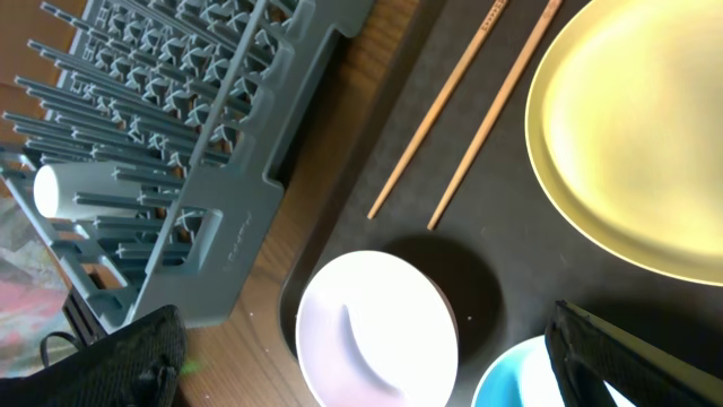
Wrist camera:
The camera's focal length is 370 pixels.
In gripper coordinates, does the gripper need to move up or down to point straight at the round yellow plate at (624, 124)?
It's up.
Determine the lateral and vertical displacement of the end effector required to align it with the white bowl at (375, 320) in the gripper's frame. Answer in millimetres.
The gripper should go 13 mm to the right and 131 mm down.
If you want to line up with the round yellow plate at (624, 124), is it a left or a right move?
That's right.
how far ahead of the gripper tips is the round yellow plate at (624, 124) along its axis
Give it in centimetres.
15.1 cm from the fingertips.
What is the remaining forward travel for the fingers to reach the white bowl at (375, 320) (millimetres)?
150 mm.
